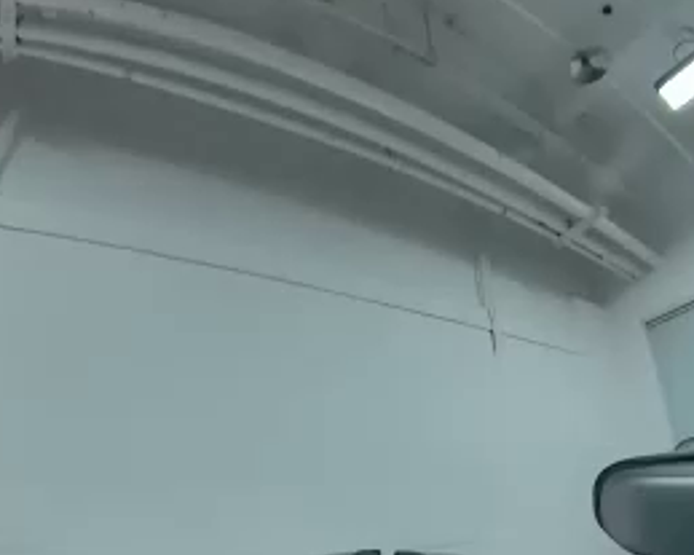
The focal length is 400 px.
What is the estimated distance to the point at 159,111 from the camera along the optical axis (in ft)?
6.652

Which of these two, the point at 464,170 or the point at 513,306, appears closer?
the point at 464,170

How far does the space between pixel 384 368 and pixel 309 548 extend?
828 mm

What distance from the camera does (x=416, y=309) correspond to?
6.677ft

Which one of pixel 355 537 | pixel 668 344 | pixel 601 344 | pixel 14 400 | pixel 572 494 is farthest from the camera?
pixel 601 344

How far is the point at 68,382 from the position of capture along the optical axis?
1214mm

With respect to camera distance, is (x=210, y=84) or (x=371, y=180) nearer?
(x=210, y=84)

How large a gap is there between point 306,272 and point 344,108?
2.472 ft

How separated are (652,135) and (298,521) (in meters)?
3.411

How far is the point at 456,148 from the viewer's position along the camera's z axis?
1.884m

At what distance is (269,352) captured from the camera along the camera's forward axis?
1584 mm

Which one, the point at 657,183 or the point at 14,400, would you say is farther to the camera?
the point at 657,183

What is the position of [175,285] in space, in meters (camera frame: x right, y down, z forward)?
(-0.681, 0.018, 1.571)

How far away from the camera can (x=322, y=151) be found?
2388 mm

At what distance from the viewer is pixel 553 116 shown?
9.044 ft

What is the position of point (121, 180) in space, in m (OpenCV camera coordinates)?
(-0.993, -0.451, 1.716)

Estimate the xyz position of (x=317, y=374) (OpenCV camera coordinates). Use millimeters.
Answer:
(-125, 392, 1619)

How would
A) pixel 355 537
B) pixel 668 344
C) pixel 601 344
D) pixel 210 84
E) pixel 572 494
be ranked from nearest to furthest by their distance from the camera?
pixel 355 537, pixel 210 84, pixel 572 494, pixel 668 344, pixel 601 344

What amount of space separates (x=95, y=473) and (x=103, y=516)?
0.140 metres

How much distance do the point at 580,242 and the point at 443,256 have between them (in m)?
0.897

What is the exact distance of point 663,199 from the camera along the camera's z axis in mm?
2677

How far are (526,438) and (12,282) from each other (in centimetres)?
243.7

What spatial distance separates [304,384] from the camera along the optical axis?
157.0 centimetres
